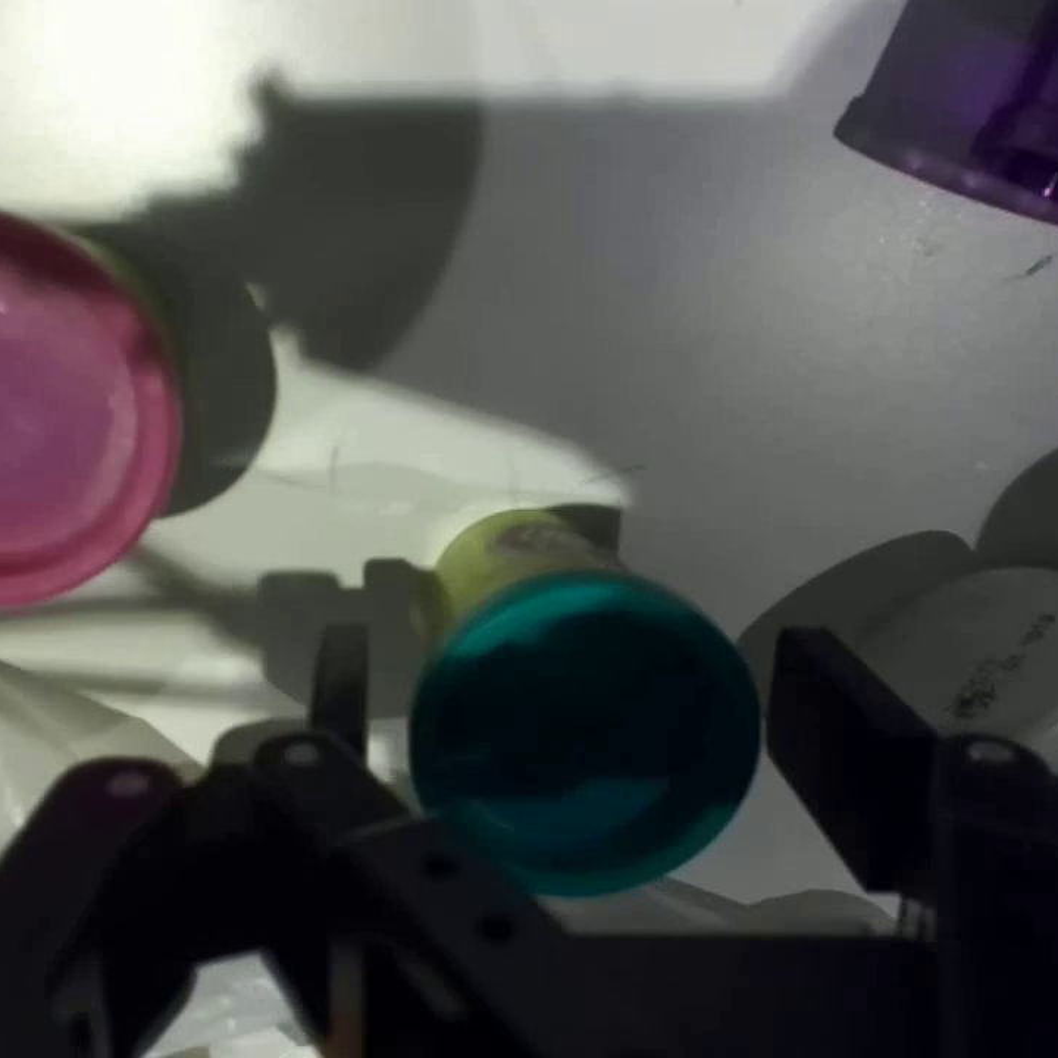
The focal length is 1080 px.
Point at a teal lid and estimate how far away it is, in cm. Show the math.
Pixel: (585, 710)
Edge pixels: (457, 627), (719, 832)
Size in pixels = sqrt((719 - 457)^2 + (832 - 627)^2) = 333 px
True size ≈ 4.9 cm
Depth = focal length * true size / size in pixels = 1080 * 4.9 / 333 = 15.9 cm
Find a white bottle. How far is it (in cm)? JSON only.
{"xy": [1010, 659], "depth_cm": 17.5}
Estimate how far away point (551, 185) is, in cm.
18.1
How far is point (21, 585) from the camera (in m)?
0.144
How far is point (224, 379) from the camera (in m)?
0.189
